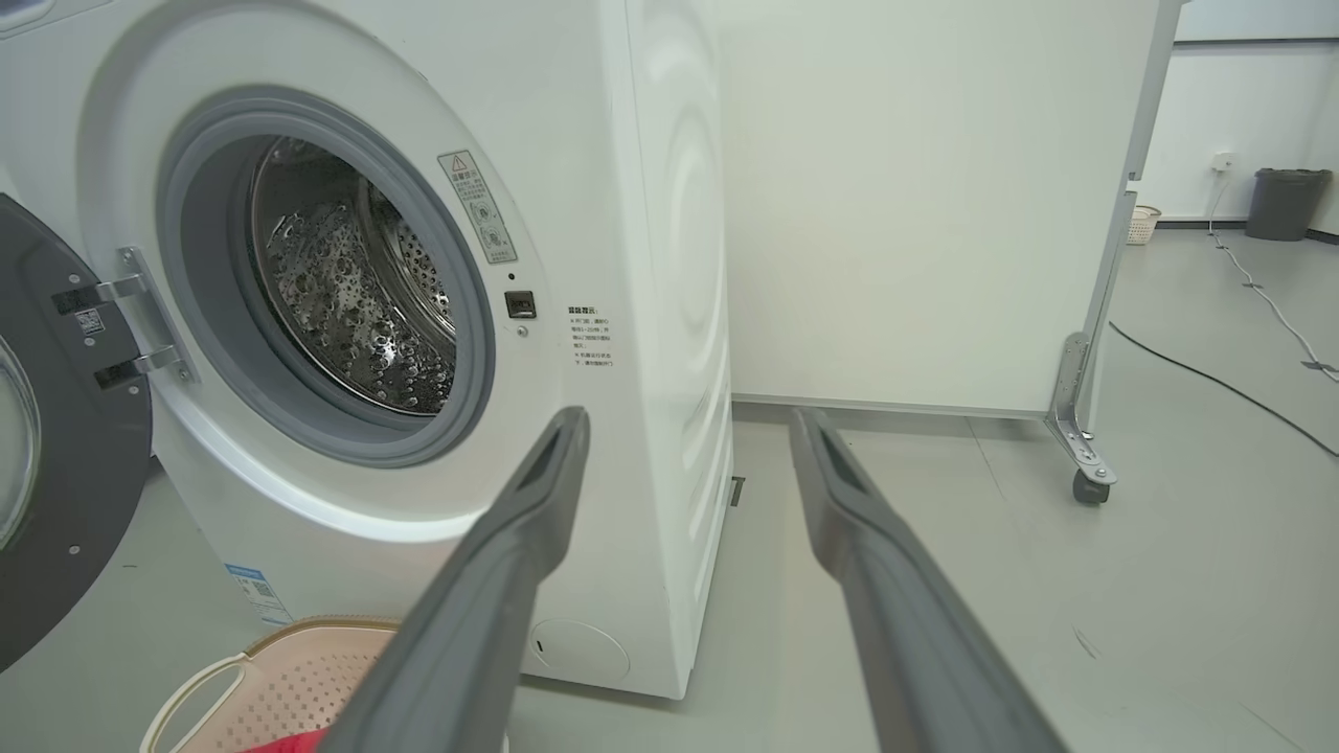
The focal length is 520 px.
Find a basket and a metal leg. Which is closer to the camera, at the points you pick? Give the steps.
Basket: at (1151, 221), depth ≈ 220.6 cm
Metal leg: at (1094, 477), depth ≈ 77.7 cm
Compare the depths: 77.7 < 220.6
Closer to the camera: metal leg
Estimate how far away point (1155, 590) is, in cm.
65.0
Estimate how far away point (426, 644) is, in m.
0.06
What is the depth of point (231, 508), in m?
0.56
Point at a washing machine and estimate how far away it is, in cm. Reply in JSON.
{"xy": [360, 207], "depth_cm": 74.5}
